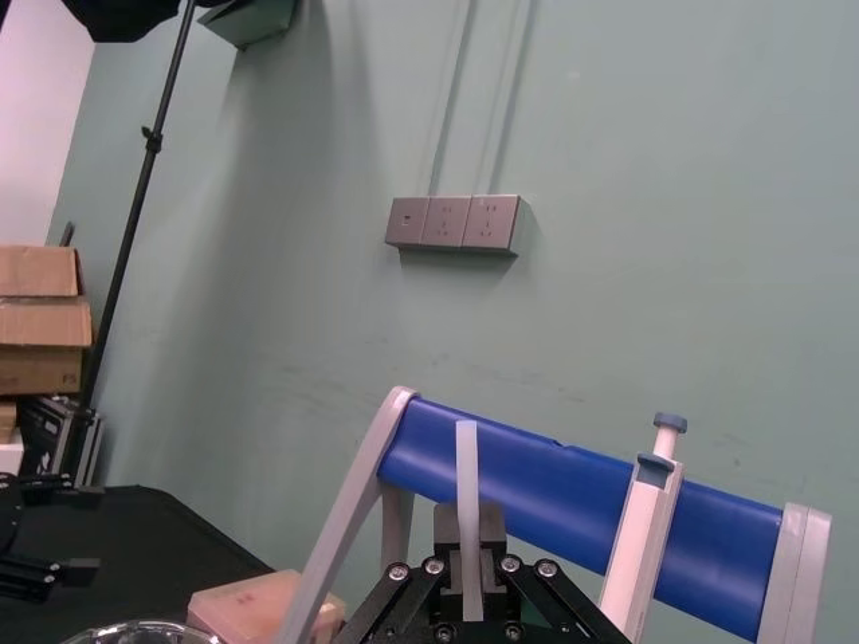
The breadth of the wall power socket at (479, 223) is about 9.2 centimeters.
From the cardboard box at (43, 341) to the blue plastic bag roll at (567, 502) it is 174.7 centimeters.
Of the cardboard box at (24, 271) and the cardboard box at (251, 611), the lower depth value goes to the cardboard box at (251, 611).
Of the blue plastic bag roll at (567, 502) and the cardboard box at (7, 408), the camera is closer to the blue plastic bag roll.
